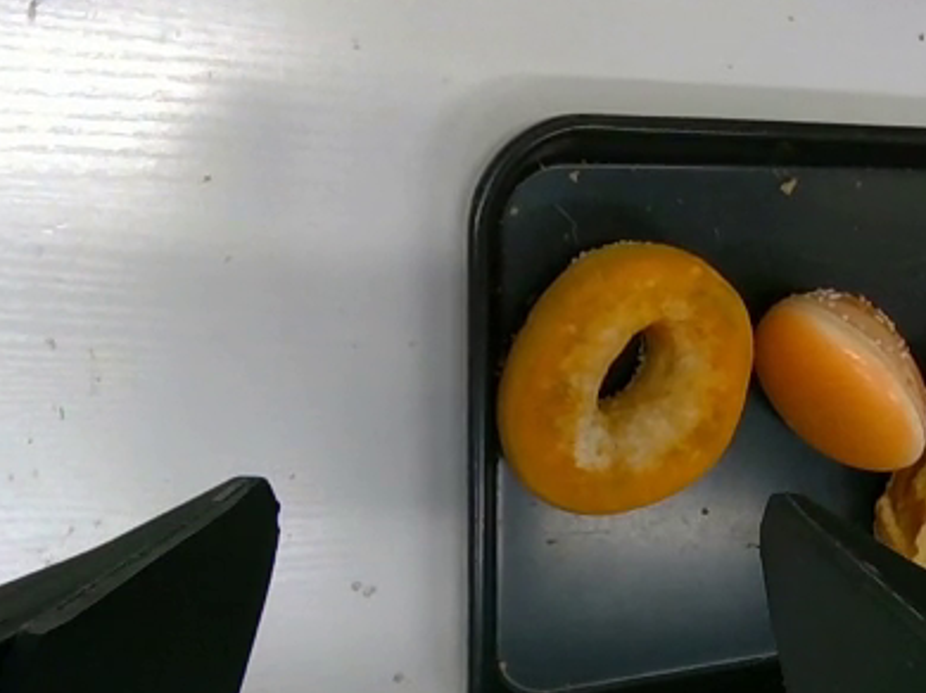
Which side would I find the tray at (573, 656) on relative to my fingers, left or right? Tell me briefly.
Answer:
Should be right.
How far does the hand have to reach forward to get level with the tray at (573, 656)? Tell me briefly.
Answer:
About 3.0 inches.
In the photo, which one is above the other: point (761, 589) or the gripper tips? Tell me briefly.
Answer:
The gripper tips appear above point (761, 589) in the photo.
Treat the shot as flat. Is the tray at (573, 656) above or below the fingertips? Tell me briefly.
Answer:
The tray at (573, 656) appears below the fingertips in the shot.
